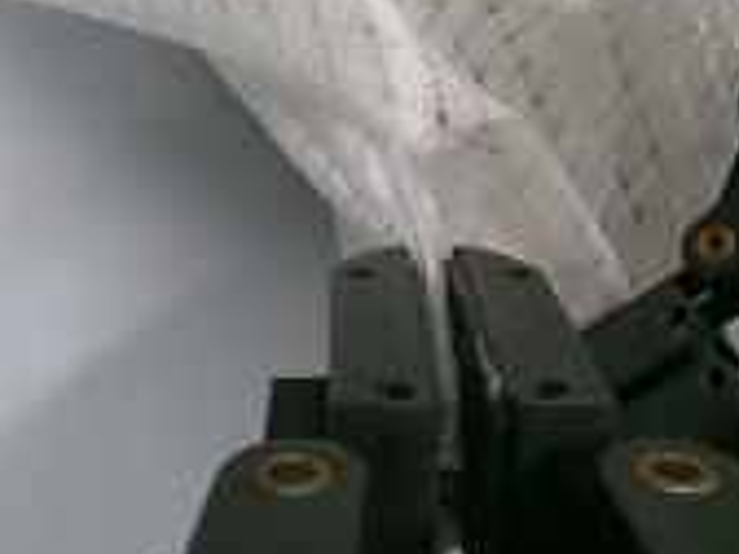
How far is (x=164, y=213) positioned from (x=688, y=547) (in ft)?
0.44

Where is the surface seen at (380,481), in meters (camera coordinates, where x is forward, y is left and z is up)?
(0.079, -0.001, -0.017)

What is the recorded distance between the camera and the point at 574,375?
0.08 meters

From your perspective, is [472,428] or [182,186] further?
[182,186]

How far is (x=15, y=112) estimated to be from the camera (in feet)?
0.58

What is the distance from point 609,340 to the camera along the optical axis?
0.13 meters

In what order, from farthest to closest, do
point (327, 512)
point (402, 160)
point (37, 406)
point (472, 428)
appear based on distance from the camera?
point (37, 406)
point (402, 160)
point (472, 428)
point (327, 512)

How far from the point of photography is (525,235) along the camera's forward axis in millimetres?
128

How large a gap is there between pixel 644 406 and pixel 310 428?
0.06 metres

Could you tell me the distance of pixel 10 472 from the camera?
0.14 meters

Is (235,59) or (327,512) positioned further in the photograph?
(235,59)

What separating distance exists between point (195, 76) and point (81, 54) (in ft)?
0.07

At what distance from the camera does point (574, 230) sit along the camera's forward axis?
134 millimetres

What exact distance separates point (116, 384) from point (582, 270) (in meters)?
0.08

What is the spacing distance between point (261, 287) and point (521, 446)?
0.11 m

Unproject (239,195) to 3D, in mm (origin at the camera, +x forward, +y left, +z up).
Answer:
(187, 25, 16)

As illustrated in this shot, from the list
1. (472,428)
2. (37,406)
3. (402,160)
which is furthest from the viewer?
(37,406)

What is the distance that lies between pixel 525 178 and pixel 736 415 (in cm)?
4.1

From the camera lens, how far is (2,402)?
0.15 meters

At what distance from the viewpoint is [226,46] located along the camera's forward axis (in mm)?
125

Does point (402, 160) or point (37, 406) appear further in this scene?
point (37, 406)

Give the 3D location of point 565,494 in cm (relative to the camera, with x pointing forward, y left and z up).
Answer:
(7.8, -1.6, -1.8)

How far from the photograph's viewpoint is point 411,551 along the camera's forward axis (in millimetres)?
81
